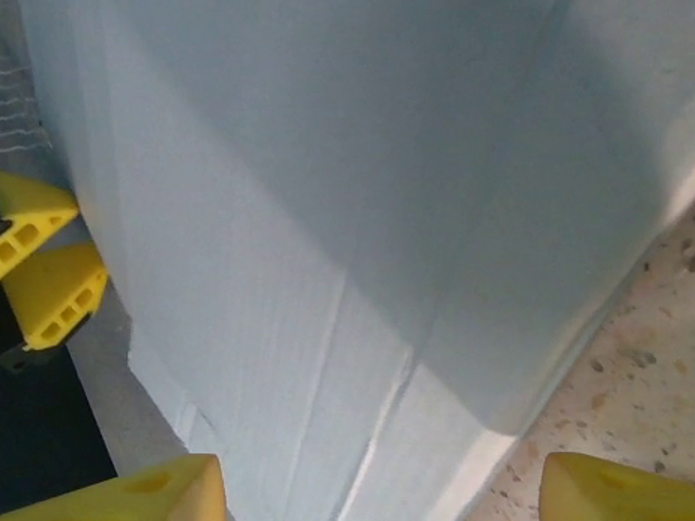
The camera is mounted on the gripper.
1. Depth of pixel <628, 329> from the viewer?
Its depth is about 8.8 cm.
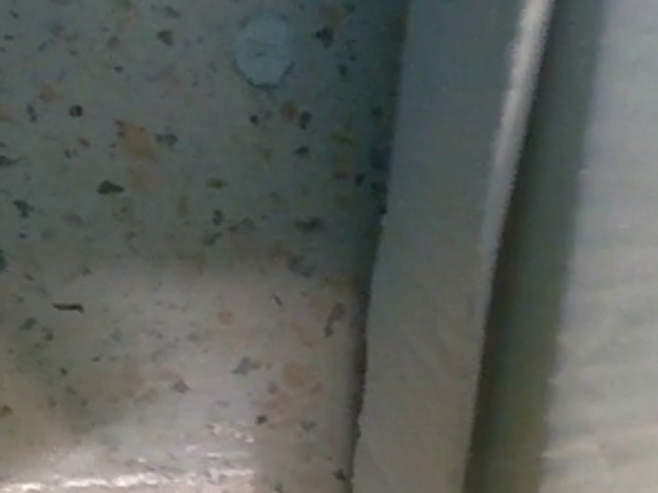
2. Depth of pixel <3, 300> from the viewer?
Its depth is about 10.3 cm.
